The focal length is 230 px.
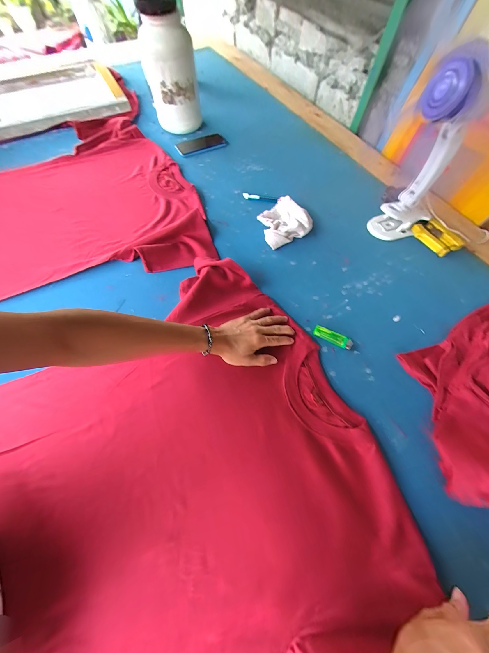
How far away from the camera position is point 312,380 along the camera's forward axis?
0.439 metres

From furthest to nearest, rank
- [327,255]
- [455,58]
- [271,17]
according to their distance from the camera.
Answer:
[271,17] > [327,255] > [455,58]

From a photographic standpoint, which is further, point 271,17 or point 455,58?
point 271,17

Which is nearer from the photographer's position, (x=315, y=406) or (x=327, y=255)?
(x=315, y=406)

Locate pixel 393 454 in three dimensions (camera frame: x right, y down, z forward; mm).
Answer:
(252, 216, 388)

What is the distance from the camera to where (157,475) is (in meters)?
0.369

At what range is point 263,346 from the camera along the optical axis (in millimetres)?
444

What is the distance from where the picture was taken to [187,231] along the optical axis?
58.5 cm

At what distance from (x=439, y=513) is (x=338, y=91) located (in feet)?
4.591

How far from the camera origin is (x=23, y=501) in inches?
13.55

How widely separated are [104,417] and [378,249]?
713 mm

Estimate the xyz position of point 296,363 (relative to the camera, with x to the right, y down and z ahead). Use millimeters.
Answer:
(103, 72, 451)

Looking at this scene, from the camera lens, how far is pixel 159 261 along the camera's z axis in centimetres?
55.1

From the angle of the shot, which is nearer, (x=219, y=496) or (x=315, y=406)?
(x=219, y=496)

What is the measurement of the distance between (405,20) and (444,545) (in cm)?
126.2

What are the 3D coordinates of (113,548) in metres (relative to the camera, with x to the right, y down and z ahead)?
(-0.186, 0.315, 0.326)

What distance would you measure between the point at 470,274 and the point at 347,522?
610mm

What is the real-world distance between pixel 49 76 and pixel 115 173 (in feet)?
1.444

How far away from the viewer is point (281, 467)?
1.226 feet

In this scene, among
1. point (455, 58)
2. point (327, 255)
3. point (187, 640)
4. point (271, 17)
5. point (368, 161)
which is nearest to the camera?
point (187, 640)

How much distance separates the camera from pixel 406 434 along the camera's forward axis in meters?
0.399

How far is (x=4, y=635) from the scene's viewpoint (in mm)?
276

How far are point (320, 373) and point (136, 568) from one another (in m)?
0.408
